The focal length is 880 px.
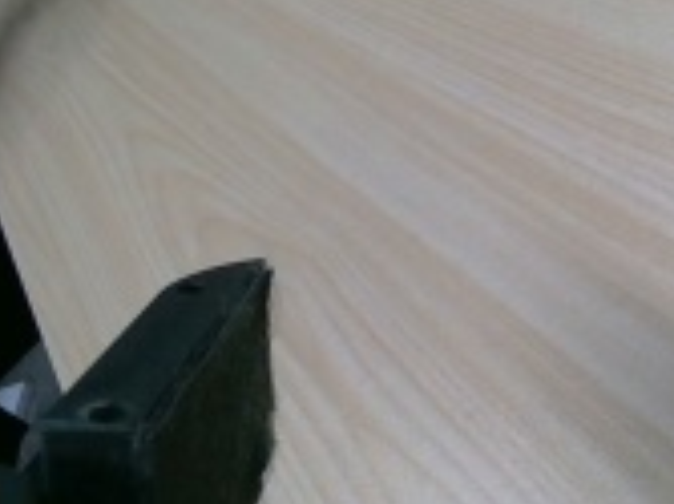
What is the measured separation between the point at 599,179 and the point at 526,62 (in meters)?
0.043

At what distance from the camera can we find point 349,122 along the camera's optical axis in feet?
0.784

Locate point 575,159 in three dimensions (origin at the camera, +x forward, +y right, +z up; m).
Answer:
(0.173, 0.048, 0.019)

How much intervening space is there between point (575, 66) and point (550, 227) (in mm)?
39

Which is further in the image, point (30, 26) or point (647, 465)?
point (30, 26)

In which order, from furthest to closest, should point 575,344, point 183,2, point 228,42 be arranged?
point 183,2, point 228,42, point 575,344

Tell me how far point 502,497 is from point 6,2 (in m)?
0.527

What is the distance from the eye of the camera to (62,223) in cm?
34.8

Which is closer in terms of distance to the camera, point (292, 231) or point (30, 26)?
point (292, 231)

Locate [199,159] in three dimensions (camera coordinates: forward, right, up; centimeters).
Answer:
(29.1, -4.3, 3.0)

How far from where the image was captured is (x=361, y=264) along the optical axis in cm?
20.8

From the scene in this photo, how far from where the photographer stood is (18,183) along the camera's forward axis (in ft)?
1.338

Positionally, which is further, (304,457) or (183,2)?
(183,2)

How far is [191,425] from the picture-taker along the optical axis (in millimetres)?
77

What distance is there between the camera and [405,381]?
7.12 inches

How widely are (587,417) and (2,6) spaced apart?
53.5cm

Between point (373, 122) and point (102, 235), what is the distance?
12.8cm

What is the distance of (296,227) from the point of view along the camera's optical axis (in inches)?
9.24

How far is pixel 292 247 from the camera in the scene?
0.759 ft

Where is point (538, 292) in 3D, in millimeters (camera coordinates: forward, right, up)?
(165, 39, -8)

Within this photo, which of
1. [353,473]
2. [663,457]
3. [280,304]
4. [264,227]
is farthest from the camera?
[264,227]

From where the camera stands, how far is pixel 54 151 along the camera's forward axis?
39.2 cm

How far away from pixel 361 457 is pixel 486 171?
0.067 m
